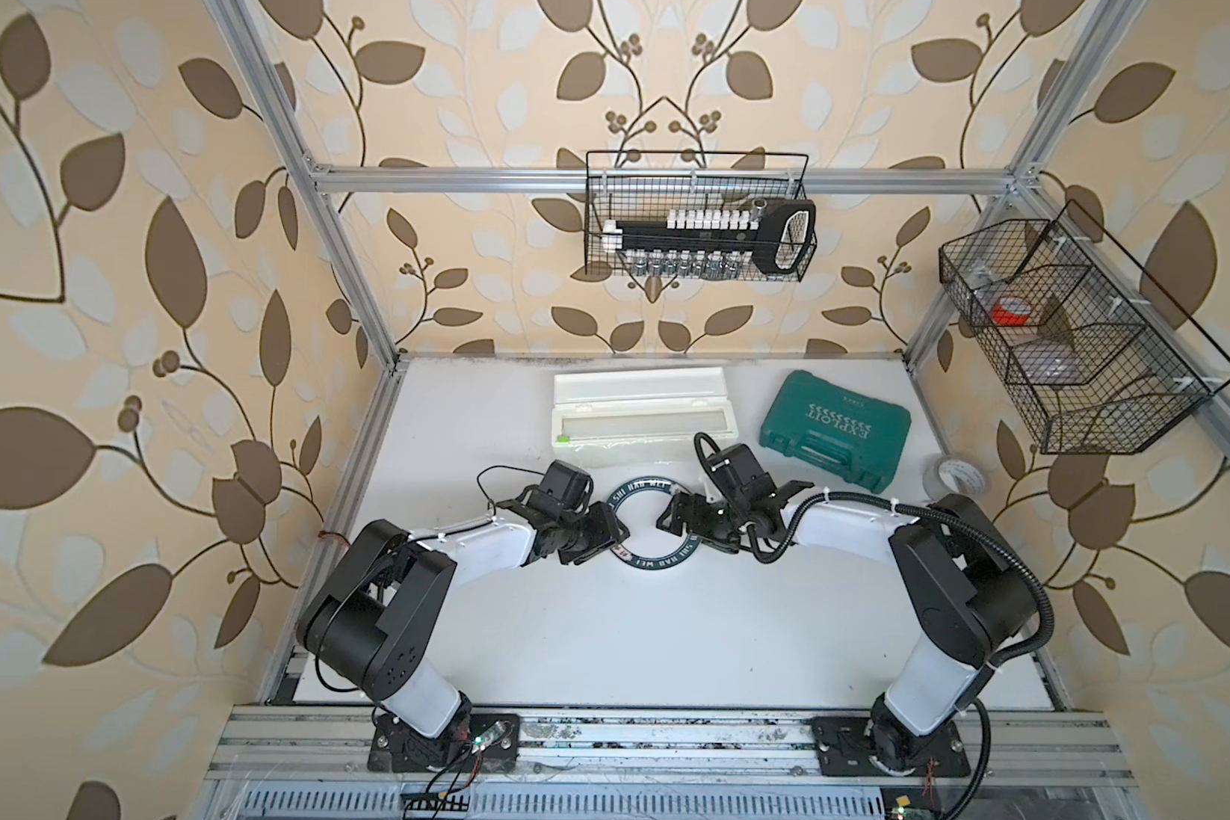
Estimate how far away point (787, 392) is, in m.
1.117
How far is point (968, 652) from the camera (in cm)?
48.2
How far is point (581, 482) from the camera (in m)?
0.765
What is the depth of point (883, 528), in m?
0.535
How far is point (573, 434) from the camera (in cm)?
100.5
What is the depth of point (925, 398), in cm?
122.0
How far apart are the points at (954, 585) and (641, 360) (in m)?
0.846
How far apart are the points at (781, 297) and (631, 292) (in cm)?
31.1
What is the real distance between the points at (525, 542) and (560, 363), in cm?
63.1
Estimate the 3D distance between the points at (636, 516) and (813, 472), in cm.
34.5
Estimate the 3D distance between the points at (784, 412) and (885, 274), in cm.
35.0
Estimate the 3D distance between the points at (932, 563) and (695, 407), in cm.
59.3
